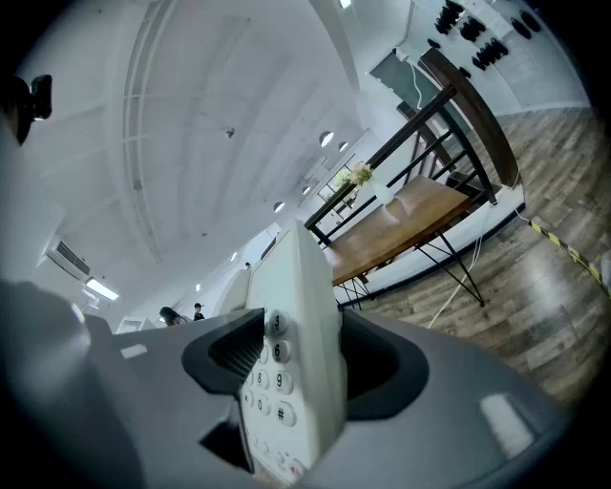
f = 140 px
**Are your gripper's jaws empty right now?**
No, there is a pale handset with number buttons between them.

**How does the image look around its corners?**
The corners are dark, with a rounded fisheye-style vignette.

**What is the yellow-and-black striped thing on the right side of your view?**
Striped tape on the floor

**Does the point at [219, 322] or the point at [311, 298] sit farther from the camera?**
point at [311, 298]

